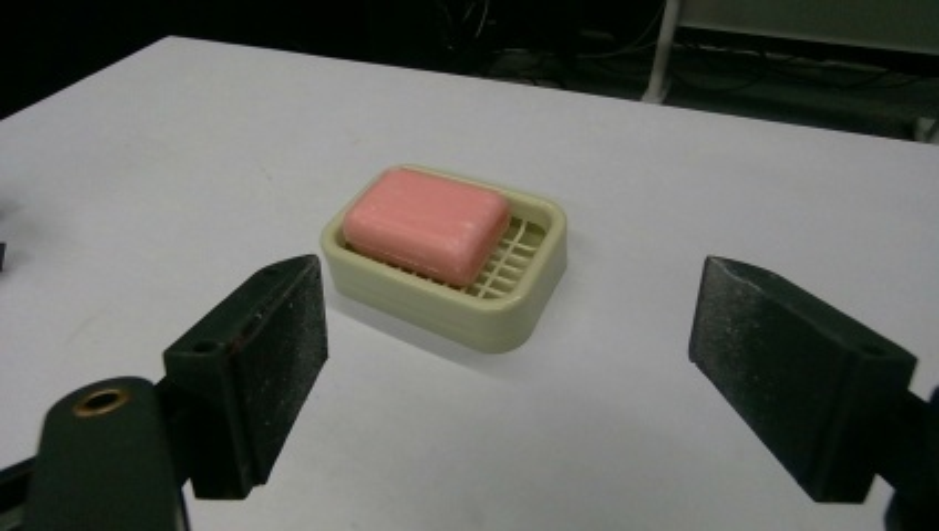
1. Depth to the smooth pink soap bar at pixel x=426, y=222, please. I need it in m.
around 0.244 metres
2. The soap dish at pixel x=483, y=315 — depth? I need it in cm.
around 22.1 centimetres
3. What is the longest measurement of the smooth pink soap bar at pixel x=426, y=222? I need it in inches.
around 3.0 inches
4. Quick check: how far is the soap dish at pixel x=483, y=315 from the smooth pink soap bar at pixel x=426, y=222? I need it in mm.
around 57 millimetres
